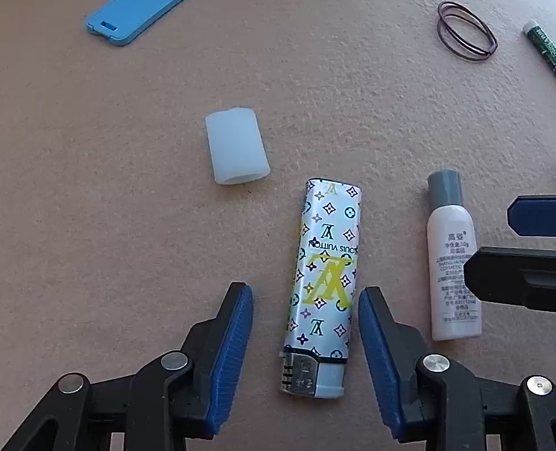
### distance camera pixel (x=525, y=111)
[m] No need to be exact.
0.18

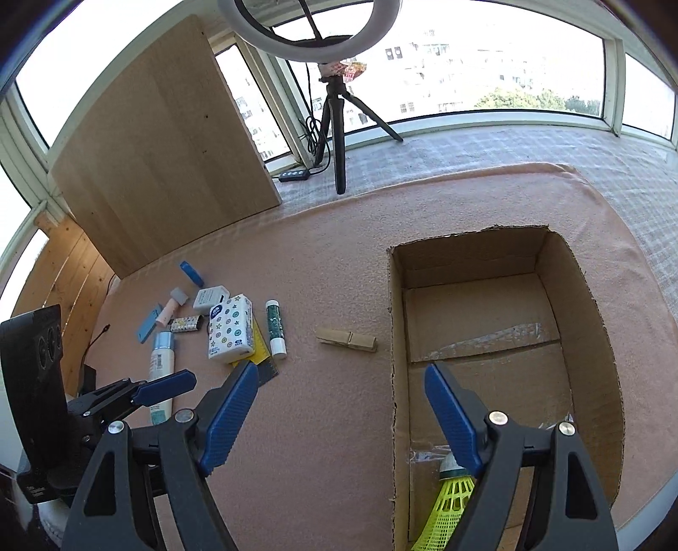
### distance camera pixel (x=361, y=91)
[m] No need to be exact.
0.41

